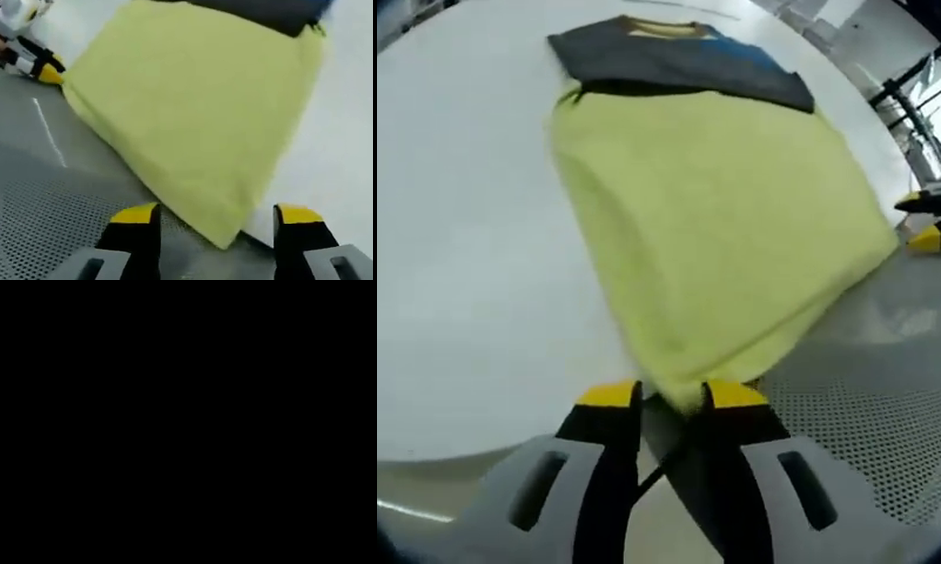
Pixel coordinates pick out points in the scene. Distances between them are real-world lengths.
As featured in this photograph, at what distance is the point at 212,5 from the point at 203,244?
0.282 meters

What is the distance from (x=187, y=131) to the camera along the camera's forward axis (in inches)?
6.60

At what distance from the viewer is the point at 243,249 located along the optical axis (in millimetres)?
130

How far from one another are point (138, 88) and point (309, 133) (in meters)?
0.177

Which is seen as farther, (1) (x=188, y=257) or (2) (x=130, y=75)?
(2) (x=130, y=75)

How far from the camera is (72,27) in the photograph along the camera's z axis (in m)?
0.401

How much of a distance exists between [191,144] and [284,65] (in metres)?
0.112

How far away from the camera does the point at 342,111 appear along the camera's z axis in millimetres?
128

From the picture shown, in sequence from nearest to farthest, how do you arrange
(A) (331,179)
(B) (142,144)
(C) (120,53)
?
1. (A) (331,179)
2. (B) (142,144)
3. (C) (120,53)

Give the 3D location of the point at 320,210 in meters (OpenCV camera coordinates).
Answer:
(0.099, 0.057, 0.116)

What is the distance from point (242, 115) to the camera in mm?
155

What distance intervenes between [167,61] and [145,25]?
9.8cm

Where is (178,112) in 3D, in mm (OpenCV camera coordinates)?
(-7, -25, 177)

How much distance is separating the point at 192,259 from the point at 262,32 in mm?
234

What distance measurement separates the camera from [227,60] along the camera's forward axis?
17.8 centimetres

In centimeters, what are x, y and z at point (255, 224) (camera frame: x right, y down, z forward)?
(5.0, 6.5, 13.2)

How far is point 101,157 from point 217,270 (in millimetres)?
164

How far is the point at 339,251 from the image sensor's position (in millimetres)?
51

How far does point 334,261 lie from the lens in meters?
0.049

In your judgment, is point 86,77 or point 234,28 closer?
point 234,28

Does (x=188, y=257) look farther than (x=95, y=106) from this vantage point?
No

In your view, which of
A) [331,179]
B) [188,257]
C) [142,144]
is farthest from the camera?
[142,144]

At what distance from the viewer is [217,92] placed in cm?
17.0
